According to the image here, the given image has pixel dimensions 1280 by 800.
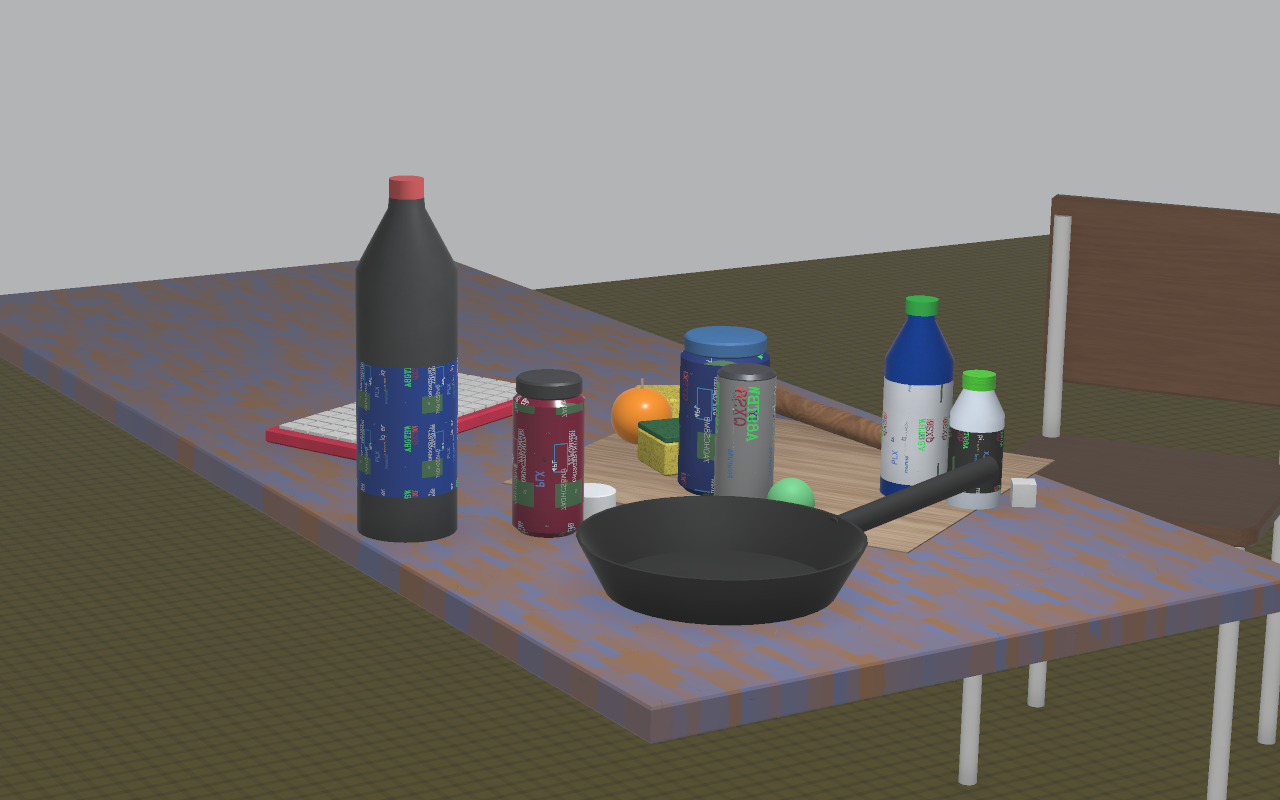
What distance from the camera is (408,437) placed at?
2373 mm

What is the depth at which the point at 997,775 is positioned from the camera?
168.20 inches

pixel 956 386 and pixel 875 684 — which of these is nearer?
pixel 875 684

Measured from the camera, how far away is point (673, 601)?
2.188 meters

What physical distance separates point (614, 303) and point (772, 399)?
5.155 meters

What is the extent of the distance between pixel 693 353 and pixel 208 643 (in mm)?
2458

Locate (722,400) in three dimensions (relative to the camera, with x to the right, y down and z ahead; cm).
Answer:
(7.3, 0.0, 245.5)

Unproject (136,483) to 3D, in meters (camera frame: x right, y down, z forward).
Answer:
(-1.048, 0.174, 5.772)

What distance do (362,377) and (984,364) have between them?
4722 mm

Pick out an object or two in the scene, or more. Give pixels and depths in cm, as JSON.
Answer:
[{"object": "can", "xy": [745, 430], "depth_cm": 245.0}, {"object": "jar", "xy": [548, 453], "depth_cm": 239.3}]

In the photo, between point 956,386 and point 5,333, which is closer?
point 5,333

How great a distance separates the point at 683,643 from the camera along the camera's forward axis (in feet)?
7.058

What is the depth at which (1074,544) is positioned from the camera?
95.57 inches

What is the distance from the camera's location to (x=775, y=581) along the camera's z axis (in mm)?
2170

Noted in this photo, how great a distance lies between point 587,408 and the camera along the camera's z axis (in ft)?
9.402

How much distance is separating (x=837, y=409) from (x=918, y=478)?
0.246m

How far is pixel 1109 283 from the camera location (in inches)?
172.31

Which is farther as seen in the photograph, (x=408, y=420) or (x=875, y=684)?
(x=408, y=420)
